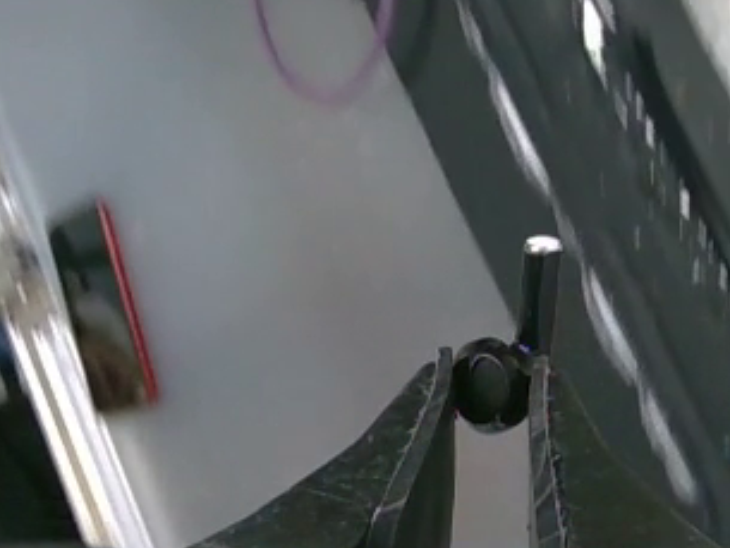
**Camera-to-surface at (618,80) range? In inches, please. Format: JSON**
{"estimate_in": 17.3}

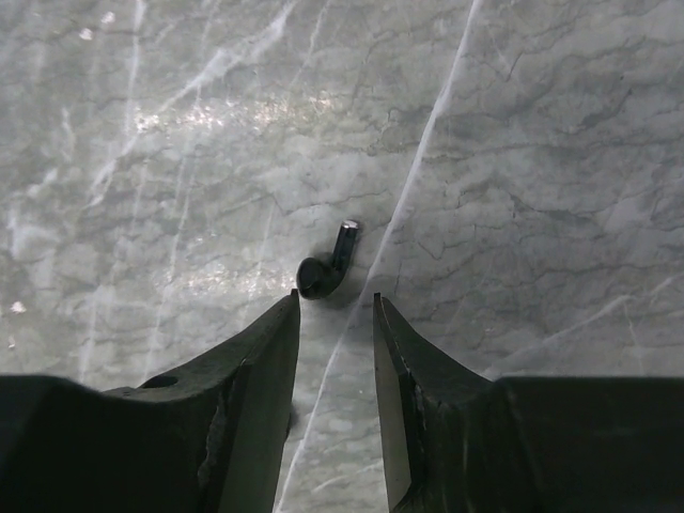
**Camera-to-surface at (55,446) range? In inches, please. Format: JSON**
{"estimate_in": 1.4}

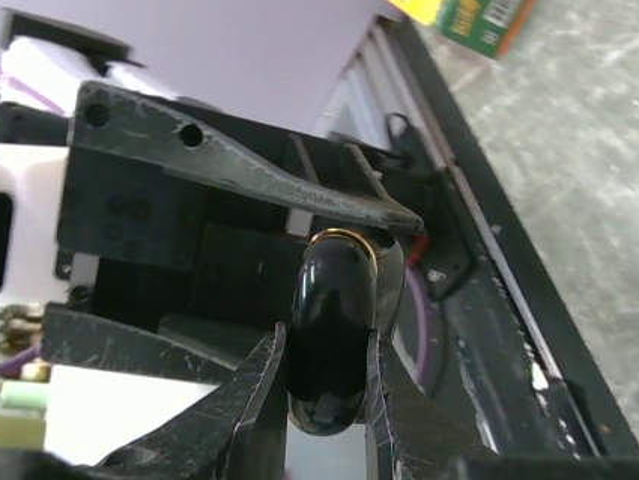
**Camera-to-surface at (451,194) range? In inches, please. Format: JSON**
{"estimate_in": 21.1}

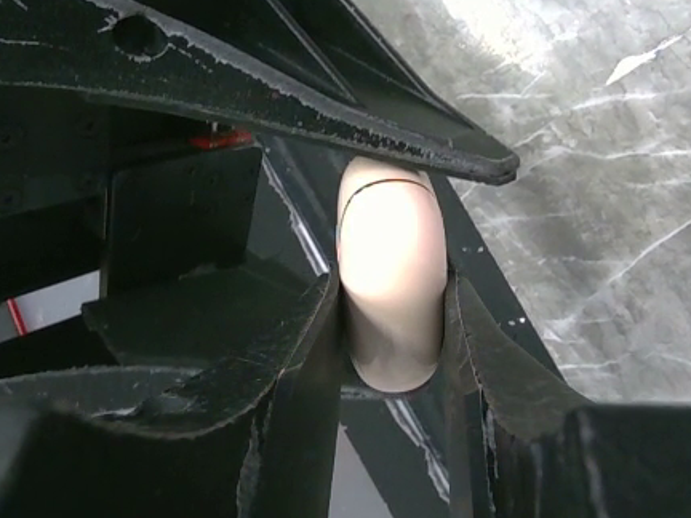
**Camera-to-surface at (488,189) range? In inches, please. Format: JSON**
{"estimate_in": 13.6}

